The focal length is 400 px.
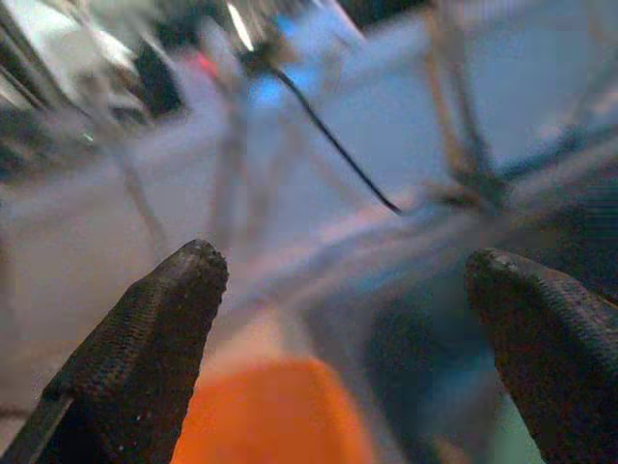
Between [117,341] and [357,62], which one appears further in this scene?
[357,62]

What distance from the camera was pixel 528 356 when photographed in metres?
0.077

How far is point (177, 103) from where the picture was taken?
0.402 m

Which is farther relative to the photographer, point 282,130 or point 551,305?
point 282,130

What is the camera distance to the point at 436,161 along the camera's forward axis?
0.483m

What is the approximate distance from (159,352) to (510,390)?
0.239 feet

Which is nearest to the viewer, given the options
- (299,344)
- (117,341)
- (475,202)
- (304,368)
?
(117,341)

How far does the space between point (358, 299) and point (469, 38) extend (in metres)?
0.317

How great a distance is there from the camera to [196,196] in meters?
0.438

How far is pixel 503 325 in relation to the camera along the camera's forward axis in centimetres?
8.6

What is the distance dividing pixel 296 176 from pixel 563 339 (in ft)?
1.332

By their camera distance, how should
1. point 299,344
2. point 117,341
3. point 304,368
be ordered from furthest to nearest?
point 299,344 → point 304,368 → point 117,341

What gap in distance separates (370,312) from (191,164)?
0.245 meters

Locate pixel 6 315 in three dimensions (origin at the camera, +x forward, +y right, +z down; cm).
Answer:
(45.6, -35.9, 9.4)

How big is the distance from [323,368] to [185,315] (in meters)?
0.169

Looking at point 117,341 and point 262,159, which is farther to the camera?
point 262,159

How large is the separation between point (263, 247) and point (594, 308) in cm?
43.2

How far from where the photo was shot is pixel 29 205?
1.350 ft

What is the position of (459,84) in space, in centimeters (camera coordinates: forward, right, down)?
(44.4, 17.0, -17.3)

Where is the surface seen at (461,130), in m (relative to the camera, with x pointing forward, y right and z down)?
(0.472, 0.182, -0.128)

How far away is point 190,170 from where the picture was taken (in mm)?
425

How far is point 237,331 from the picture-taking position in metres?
0.425

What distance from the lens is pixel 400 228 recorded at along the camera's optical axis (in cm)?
47.9
